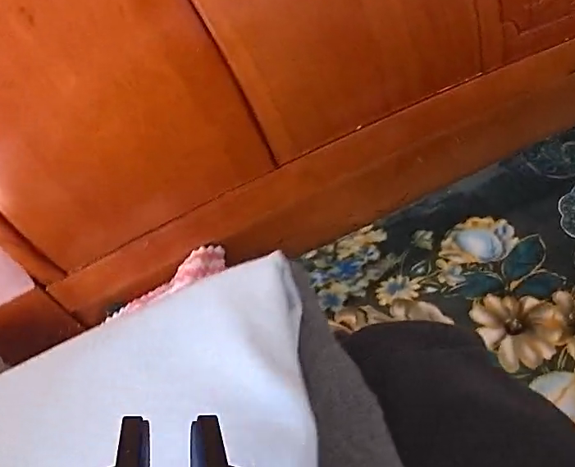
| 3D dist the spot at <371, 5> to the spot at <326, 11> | 0.047 m |
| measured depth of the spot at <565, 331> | 0.426 m |
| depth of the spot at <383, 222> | 0.593 m |
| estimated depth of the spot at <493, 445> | 0.199 m |
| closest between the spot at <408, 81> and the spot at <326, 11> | The spot at <326, 11> |
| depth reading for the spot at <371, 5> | 0.440 m |
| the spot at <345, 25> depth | 0.445 m |
